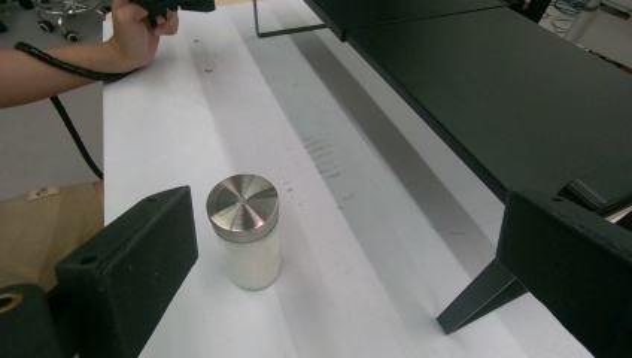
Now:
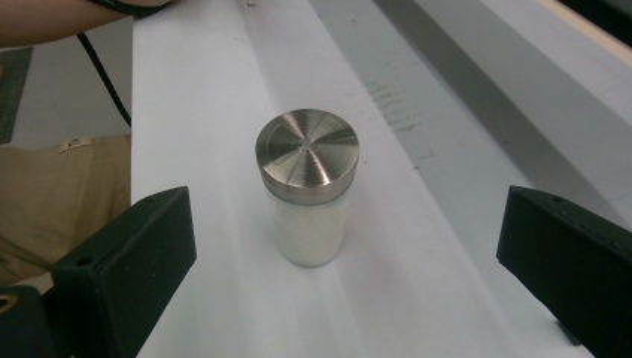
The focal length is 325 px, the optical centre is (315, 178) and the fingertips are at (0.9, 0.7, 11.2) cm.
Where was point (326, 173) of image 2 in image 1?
[257, 219]
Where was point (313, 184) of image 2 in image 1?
[249, 228]
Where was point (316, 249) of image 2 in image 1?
[257, 276]
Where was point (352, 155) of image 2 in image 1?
[274, 205]
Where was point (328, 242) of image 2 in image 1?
[266, 270]
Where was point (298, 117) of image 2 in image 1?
[235, 181]
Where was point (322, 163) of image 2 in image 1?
[254, 212]
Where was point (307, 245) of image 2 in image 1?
[250, 273]
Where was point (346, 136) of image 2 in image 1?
[269, 192]
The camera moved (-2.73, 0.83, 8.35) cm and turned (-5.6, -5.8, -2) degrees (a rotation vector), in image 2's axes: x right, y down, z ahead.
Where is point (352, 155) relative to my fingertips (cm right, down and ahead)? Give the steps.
Same point in image 1: (274, 205)
Lens distortion: small
With the camera's turn undone = (274, 205) rotated by (5.6, 5.8, 2) degrees = (307, 172)
Disparity in x = 307 − 352 = -45 px
Pixels from centre = 307 − 315 = -8 px
Depth = (focal length × move right − pixels from centre × move ahead) ÷ disparity = (325 × (-2.73) − (-8) × 8.35) ÷ (-45) = (-887.25 − (-66.8)) ÷ (-45) = -820.45 ÷ (-45) = 18.2 cm
Right of the camera = (x − centre x) × depth ÷ focal length = (352 − 315) × 18.2 ÷ 325 = 2.1 cm
Down from the camera = (y − centre y) × depth ÷ focal length = (155 − 178) × 18.2 ÷ 325 = -1.3 cm
From the fingertips = (right, down, depth) − fingertips = (2.1, -1.3, 18.2) − (0.9, 0.7, 11.2) = (1.2, -2.0, 7.0) cm
Between the fingers? no
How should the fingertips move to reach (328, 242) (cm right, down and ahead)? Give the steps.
Same point in image 1: (266, 270)
Lens distortion: small
With the camera's turn undone = (266, 270) rotated by (5.6, 5.8, 2) degrees = (297, 235)
Disparity in x = 297 − 328 = -31 px
Pixels from centre = 297 − 315 = -18 px
Depth = (focal length × move right − pixels from centre × move ahead) ÷ disparity = (325 × (-2.73) − (-18) × 8.35) ÷ (-31) = (-887.25 − (-150.3)) ÷ (-31) = -736.95 ÷ (-31) = 23.8 cm
Right of the camera = (x − centre x) × depth ÷ focal length = (328 − 315) × 23.8 ÷ 325 = 1.0 cm
Down from the camera = (y − centre y) × depth ÷ focal length = (242 − 178) × 23.8 ÷ 325 = 4.7 cm
From the fingertips = (right, down, depth) − fingertips = (1.0, 4.7, 23.8) − (0.9, 0.7, 11.2) = (0.1, 4.0, 12.6) cm
Between the fingers? no
